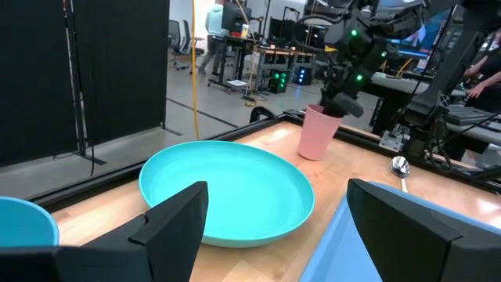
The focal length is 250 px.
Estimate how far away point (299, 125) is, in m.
0.780
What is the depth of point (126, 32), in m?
2.049
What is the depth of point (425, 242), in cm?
6.5
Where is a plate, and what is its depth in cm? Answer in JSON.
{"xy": [228, 188], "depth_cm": 40.6}
